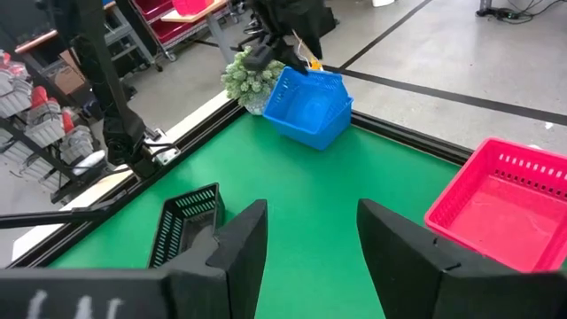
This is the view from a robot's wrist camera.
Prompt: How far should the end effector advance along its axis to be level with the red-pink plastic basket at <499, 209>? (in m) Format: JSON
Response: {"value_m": 0.214}

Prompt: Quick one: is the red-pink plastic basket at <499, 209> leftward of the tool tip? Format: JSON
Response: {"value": false}

